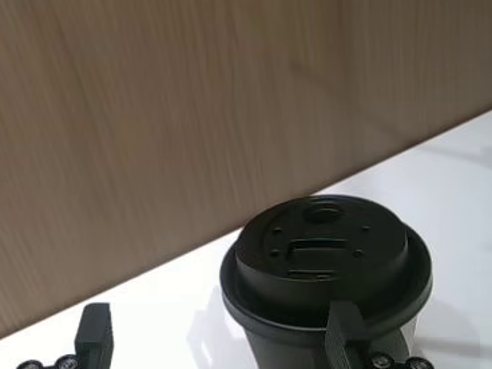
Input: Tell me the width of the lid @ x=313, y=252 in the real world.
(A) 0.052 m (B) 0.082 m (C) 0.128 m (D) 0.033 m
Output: B
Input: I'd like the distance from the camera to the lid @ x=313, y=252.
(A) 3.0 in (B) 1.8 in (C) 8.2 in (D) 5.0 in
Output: C
